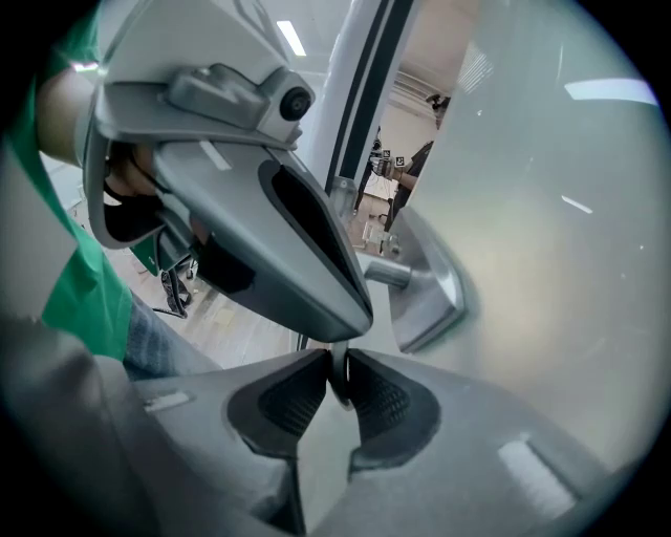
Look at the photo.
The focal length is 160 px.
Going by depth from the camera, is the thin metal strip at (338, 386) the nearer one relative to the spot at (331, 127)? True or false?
true

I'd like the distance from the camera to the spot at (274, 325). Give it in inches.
It's about 42.6 in away.

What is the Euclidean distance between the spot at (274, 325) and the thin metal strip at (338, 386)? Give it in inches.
Best guess: 45.6 in.

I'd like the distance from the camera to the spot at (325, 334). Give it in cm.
Around 8.6 cm.

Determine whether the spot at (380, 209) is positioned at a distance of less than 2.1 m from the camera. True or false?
false

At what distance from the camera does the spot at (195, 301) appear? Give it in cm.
Approximately 111.4 cm.

